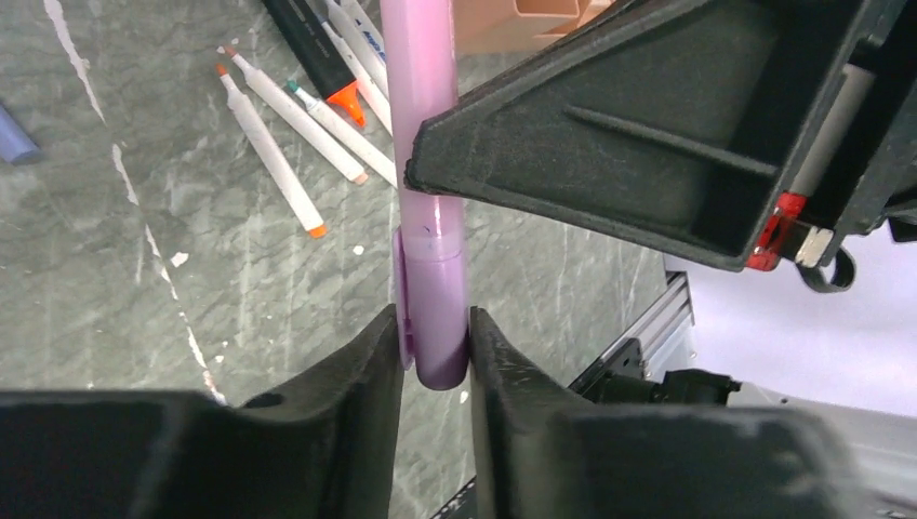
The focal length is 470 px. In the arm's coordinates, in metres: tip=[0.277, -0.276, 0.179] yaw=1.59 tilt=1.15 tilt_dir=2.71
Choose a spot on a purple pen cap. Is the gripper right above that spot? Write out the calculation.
Purple pen cap: at (24, 156)
Spot straight below the gripper: (245, 306)
Offset right in the picture ≈ -0.101 m
Offset up in the picture ≈ 0.068 m
Picture right, in the arm's axes = (cos(yaw), sin(yaw)) = (cos(1.59), sin(1.59)) = (-0.019, 1.000)
Picture up, in the arm's axes = (-sin(yaw), cos(yaw)) = (-1.000, -0.019)
Move = offset right * picture right + offset up * picture up = -0.101 * (-0.019, 1.000) + 0.068 * (-1.000, -0.019) = (-0.066, -0.102) m
Goal = tip + move = (0.277, -0.276) + (-0.066, -0.102) = (0.211, -0.378) m
Length of the move = sqrt((-0.066)^2 + (-0.102)^2) = 0.121 m
Lined up (within 0.02 m)? 0.121 >= 0.02, so no
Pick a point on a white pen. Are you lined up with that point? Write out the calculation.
White pen: at (258, 81)
Spot straight below the gripper: (245, 306)
Offset right in the picture ≈ -0.003 m
Offset up in the picture ≈ 0.132 m
Picture right, in the arm's axes = (cos(yaw), sin(yaw)) = (cos(1.59), sin(1.59)) = (-0.019, 1.000)
Picture up, in the arm's axes = (-sin(yaw), cos(yaw)) = (-1.000, -0.019)
Move = offset right * picture right + offset up * picture up = -0.003 * (-0.019, 1.000) + 0.132 * (-1.000, -0.019) = (-0.132, -0.006) m
Goal = tip + move = (0.277, -0.276) + (-0.132, -0.006) = (0.145, -0.282) m
Length of the move = sqrt((-0.132)^2 + (-0.006)^2) = 0.132 m
Lined up (within 0.02 m)? 0.132 >= 0.02, so no
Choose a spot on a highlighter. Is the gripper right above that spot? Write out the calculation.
Highlighter: at (297, 22)
Spot straight below the gripper: (245, 306)
Offset right in the picture ≈ 0.015 m
Offset up in the picture ≈ 0.174 m
Picture right, in the arm's axes = (cos(yaw), sin(yaw)) = (cos(1.59), sin(1.59)) = (-0.019, 1.000)
Picture up, in the arm's axes = (-sin(yaw), cos(yaw)) = (-1.000, -0.019)
Move = offset right * picture right + offset up * picture up = 0.015 * (-0.019, 1.000) + 0.174 * (-1.000, -0.019) = (-0.174, 0.012) m
Goal = tip + move = (0.277, -0.276) + (-0.174, 0.012) = (0.103, -0.264) m
Length of the move = sqrt((-0.174)^2 + 0.012^2) = 0.174 m
Lined up (within 0.02 m)? 0.174 >= 0.02, so no
